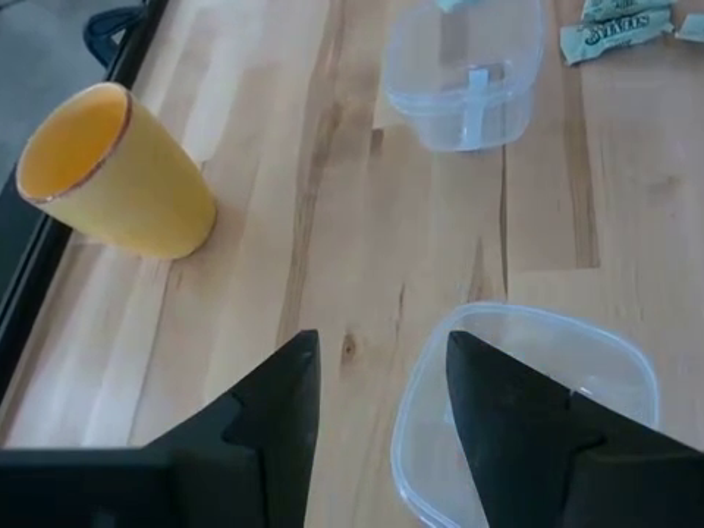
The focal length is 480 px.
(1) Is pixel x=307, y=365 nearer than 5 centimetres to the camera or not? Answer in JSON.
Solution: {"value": false}
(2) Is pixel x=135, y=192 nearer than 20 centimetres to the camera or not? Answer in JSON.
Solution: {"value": false}
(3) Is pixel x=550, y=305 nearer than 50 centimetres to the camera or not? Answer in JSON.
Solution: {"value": true}
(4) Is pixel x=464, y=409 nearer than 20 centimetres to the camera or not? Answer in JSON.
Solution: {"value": true}
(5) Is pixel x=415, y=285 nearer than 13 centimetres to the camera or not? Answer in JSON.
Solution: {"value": false}
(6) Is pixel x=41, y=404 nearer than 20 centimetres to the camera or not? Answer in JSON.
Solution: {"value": false}
